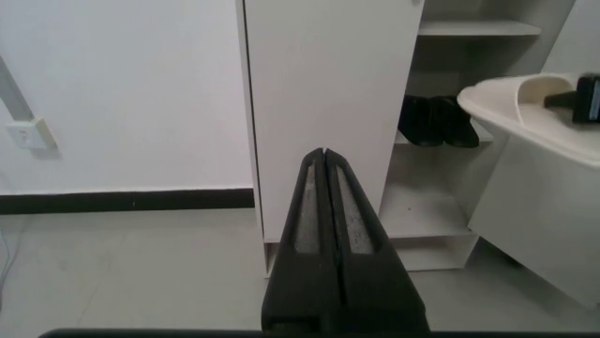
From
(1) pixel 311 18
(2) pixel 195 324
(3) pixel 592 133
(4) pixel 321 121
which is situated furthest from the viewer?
(2) pixel 195 324

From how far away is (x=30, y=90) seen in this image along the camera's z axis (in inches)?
30.51

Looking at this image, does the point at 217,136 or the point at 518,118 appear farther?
the point at 217,136

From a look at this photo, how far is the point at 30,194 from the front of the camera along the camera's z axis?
36.86 inches

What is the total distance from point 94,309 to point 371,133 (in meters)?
0.790

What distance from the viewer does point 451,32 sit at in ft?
1.825

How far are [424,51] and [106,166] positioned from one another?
0.961m

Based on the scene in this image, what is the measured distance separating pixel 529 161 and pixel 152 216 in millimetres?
1013

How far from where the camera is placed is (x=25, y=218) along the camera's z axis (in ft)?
3.147

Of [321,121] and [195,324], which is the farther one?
[195,324]

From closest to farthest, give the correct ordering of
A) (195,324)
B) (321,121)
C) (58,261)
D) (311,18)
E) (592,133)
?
1. (592,133)
2. (311,18)
3. (321,121)
4. (195,324)
5. (58,261)

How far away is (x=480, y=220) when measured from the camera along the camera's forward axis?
740 mm

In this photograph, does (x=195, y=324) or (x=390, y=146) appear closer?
(x=390, y=146)

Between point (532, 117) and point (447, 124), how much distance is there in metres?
0.362

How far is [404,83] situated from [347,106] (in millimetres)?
104

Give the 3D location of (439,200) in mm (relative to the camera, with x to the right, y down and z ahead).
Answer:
(399, 75, 853)

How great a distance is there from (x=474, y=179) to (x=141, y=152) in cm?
91.7

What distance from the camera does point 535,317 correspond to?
0.761 m

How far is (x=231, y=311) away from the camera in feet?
2.472

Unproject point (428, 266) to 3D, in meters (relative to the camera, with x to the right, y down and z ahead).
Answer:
(0.370, 0.260, 0.852)

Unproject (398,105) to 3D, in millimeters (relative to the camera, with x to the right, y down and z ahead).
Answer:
(182, -122, 543)

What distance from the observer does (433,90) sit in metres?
0.850

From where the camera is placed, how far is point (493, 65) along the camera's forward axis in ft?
2.255
